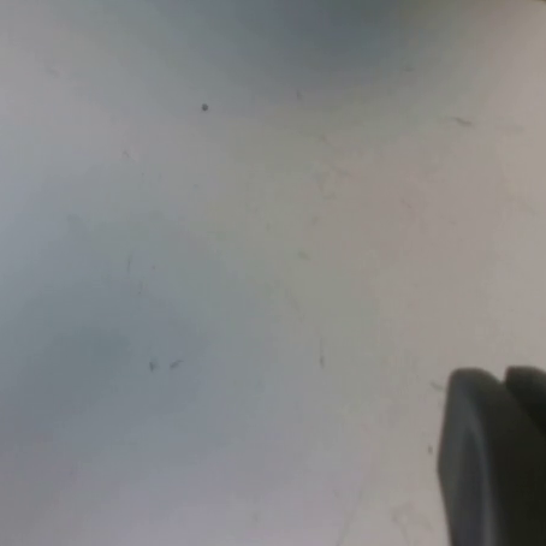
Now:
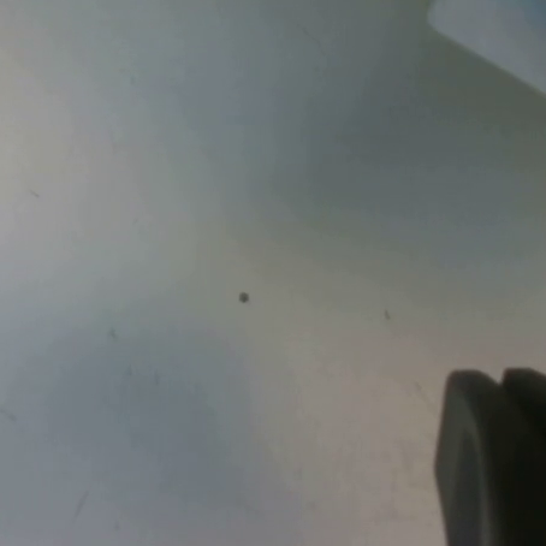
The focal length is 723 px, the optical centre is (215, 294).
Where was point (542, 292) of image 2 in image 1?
[394, 64]
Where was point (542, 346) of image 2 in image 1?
[396, 102]
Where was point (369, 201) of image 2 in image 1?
[272, 28]
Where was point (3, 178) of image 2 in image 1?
[22, 79]
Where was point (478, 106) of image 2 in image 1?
out of view
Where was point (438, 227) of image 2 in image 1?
[321, 35]
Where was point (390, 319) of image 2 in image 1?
[296, 110]
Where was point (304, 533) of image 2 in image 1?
[260, 258]
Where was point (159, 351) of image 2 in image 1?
[152, 172]
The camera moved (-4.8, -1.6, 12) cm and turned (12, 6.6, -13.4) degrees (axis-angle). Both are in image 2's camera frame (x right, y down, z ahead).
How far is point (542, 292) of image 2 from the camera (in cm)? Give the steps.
Same point in image 1: (394, 64)
Lens distortion: small
Corrected for the turn = (394, 64) rotated by (-12, -6.6, 13.4) degrees = (331, 260)
Parallax in x = 331 - 542 = -211 px
Pixels from centre = 331 - 215 = 116 px
Depth = (focal length * move right - pixels from centre * move ahead) / parallax = (723 * (-4.8) - 116 * 12) / (-211) = (-3470.4 - 1392) / (-211) = -4862.4 / (-211) = 23.0 cm
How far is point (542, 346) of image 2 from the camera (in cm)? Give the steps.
Same point in image 1: (396, 102)
Lens distortion: small
Corrected for the turn = (396, 102) rotated by (-12, -6.6, 13.4) degrees = (327, 294)
Parallax in x = 327 - 542 = -215 px
Pixels from centre = 327 - 215 = 112 px
Depth = (focal length * move right - pixels from centre * move ahead) / parallax = (723 * (-4.8) - 112 * 12) / (-215) = (-3470.4 - 1344) / (-215) = -4814.4 / (-215) = 22.4 cm
